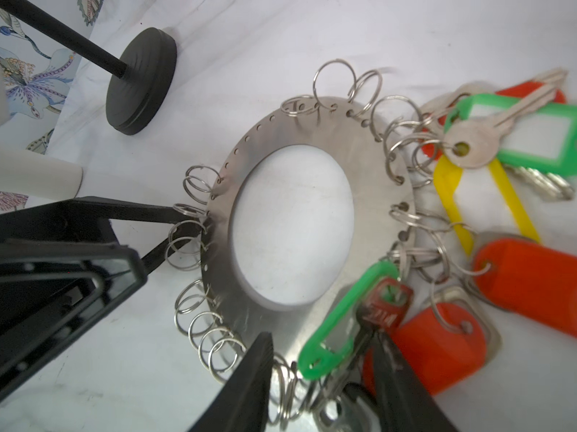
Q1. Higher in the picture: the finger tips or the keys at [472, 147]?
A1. the keys at [472, 147]

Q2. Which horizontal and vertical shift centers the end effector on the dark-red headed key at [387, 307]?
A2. 2.5 centimeters to the right / 1.6 centimeters up

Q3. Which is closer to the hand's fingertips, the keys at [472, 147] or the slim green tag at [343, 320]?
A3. the slim green tag

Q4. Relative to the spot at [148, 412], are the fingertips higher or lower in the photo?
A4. higher

